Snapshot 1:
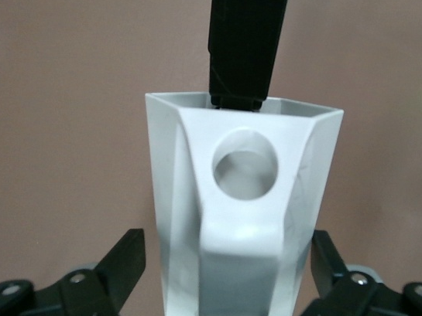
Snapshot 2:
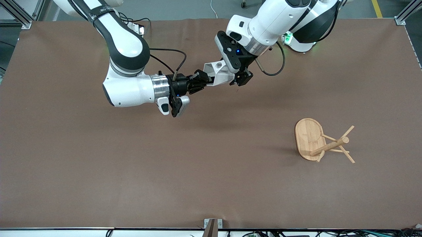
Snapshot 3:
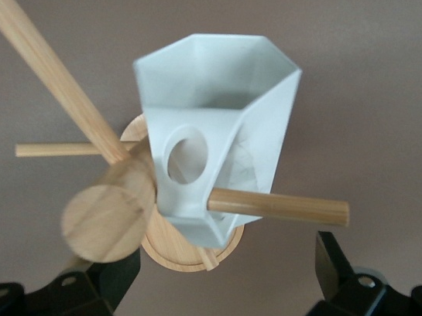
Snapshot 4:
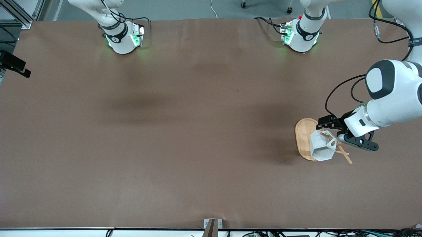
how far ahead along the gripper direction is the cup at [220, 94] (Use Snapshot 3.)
Roughly 1.1 inches ahead of the tips.
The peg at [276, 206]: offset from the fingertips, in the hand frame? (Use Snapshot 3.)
About 0.9 inches to the right, 1.6 inches up and 1.8 inches back.
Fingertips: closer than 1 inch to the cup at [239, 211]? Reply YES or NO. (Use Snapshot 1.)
NO
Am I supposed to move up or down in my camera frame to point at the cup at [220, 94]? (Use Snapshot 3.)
Shift up, then it points at the cup at [220, 94].
